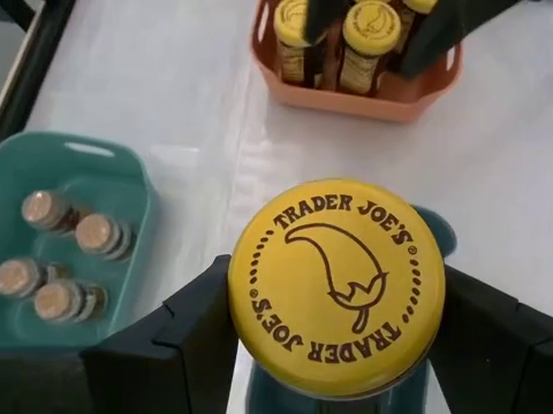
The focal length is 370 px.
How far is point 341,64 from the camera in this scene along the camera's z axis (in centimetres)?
37.5

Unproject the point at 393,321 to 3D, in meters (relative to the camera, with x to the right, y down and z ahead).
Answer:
(0.024, 0.023, 0.075)

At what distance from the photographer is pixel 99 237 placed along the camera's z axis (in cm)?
33.4

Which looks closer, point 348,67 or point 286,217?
point 286,217

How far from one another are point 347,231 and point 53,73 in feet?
1.65

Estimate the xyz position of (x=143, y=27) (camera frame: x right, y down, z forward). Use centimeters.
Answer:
(-16.6, -22.6, 47.4)

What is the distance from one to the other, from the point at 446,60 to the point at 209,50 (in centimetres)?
27.3

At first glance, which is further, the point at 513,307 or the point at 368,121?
the point at 368,121

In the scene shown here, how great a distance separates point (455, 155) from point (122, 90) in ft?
1.29

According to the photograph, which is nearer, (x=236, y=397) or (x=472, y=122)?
(x=236, y=397)

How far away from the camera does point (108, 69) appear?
1.504 ft

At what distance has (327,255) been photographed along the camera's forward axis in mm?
82

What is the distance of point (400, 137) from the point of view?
1.365ft

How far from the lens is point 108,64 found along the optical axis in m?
0.46

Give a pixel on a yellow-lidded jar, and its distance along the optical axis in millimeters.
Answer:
[336, 288], 79 millimeters

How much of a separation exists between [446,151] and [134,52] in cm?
39.0

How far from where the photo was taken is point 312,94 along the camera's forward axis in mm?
388

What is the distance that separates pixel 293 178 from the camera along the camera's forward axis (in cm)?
40.8
